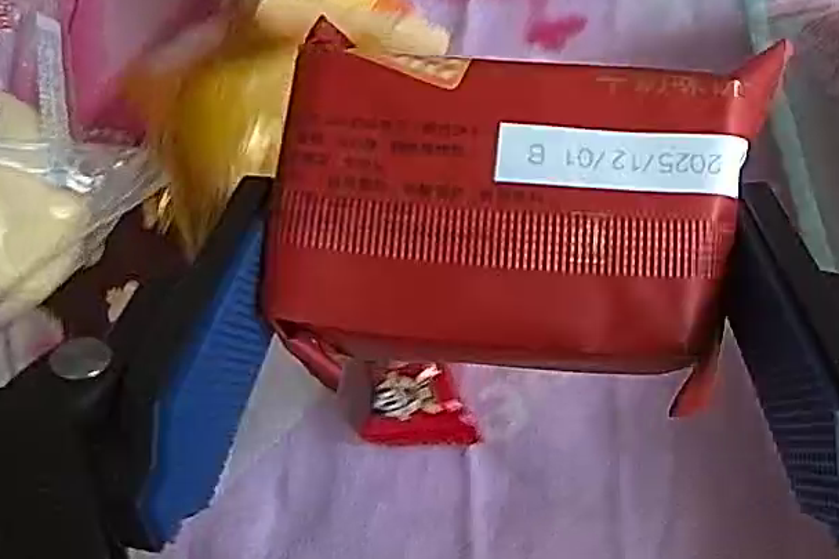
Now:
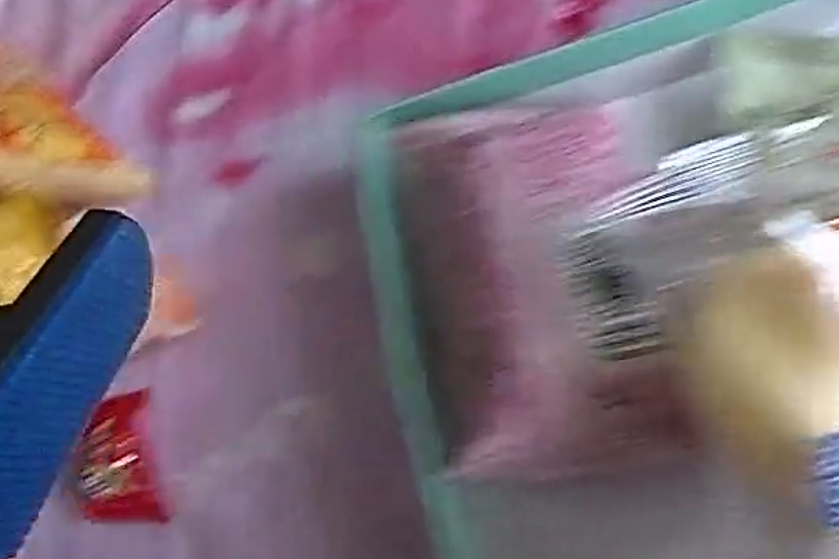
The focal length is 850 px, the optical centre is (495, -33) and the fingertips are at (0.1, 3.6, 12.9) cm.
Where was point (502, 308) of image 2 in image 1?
out of view
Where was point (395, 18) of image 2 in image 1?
out of view
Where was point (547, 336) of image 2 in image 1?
out of view
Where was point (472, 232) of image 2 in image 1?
out of view
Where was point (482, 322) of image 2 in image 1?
out of view
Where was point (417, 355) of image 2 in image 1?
[832, 246]
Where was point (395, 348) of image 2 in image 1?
[812, 238]
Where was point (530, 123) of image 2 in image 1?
out of view
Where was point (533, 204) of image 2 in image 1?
out of view
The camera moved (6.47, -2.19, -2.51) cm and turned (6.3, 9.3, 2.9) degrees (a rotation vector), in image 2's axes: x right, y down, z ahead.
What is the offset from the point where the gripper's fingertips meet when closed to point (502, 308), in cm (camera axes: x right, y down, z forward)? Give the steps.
Same point in image 1: out of view, so can't triangulate
Depth by eye: about 18.0 cm
Right of the camera: about 0.2 cm
Down from the camera: about 7.7 cm
Offset = (right, down, depth) - fingertips = (0.2, 7.7, 18.0) - (0.1, 3.6, 12.9) = (0.1, 4.1, 5.1) cm
Would the fingertips close on that exact spot? no
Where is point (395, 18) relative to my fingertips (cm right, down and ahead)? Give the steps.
Same point in image 1: out of view, so can't triangulate
Depth by eye: about 29.4 cm
Right of the camera = (x - centre x) * depth / focal length = (395 - 495) * 29.4 / 850 = -3.5 cm
Down from the camera = (y - centre y) * depth / focal length = (18 - (-33)) * 29.4 / 850 = 1.8 cm
Offset = (right, down, depth) - fingertips = (-3.5, 1.8, 29.4) - (0.1, 3.6, 12.9) = (-3.6, -1.8, 16.5) cm
Would the fingertips close on that exact spot? no
